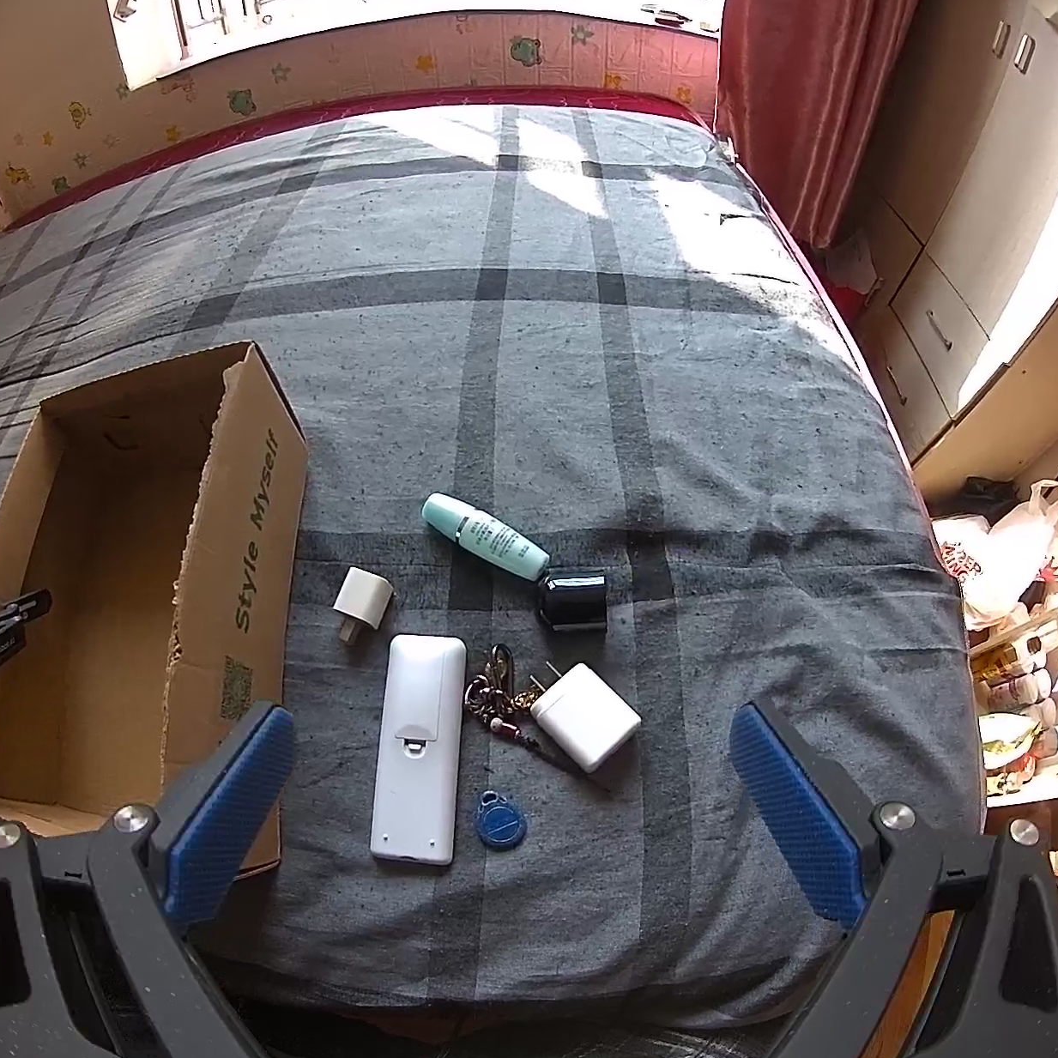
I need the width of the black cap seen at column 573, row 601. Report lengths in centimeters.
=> 4.0 cm
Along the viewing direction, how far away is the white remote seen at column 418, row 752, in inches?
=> 10.9 in
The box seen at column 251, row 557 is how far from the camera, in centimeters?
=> 27.1 cm
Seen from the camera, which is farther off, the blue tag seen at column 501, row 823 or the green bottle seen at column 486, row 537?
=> The green bottle
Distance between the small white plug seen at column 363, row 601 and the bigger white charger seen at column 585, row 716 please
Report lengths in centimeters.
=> 14.5 cm
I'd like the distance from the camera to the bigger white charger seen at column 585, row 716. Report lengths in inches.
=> 11.0 in
